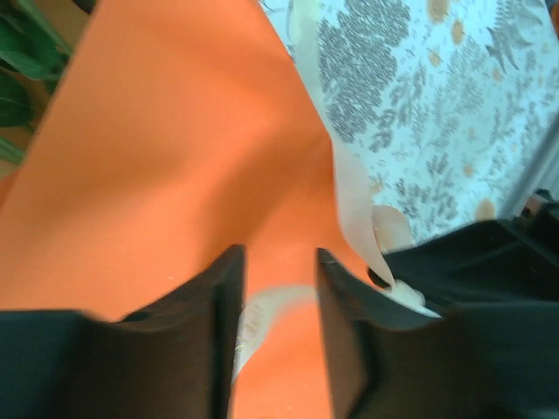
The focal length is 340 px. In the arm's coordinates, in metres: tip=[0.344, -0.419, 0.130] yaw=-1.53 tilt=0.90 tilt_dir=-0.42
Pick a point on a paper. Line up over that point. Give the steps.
Paper: pixel (157, 148)
Spot straight below the gripper: (226, 231)
Error right in the image ≈ -0.040 m
Error up in the image ≈ 0.048 m
Image right, in the arm's axes = (cos(yaw), sin(yaw)) = (cos(-1.53), sin(-1.53)) = (0.041, -0.999)
Image up, in the arm's axes = (-sin(yaw), cos(yaw)) = (0.999, 0.041)
Move = error right × image right + error up × image up = -0.040 × (0.041, -0.999) + 0.048 × (0.999, 0.041) = (0.046, 0.042) m
Target = tip + move = (0.344, -0.419) + (0.046, 0.042) = (0.390, -0.377) m
Distance to move = √(0.046² + 0.042²) = 0.062 m
Lined up already (within 0.02 m)? 0.062 ≥ 0.02, so no
